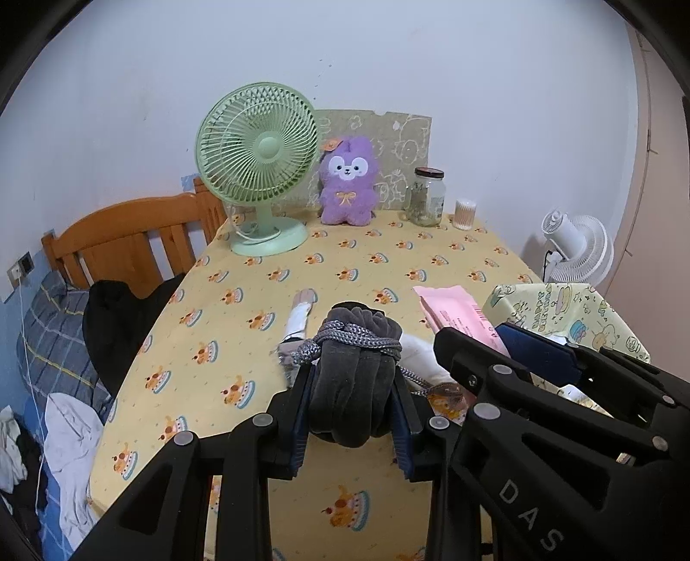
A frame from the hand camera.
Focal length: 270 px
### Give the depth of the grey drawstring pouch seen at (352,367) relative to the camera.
The depth is 9.7 cm.

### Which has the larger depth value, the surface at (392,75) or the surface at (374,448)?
The surface at (392,75), I'd say.

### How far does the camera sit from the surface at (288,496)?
It's 17.5 cm away.

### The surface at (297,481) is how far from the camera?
Around 18.6 cm.

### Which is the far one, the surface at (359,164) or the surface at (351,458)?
The surface at (359,164).

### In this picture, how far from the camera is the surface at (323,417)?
Around 9.1 cm.

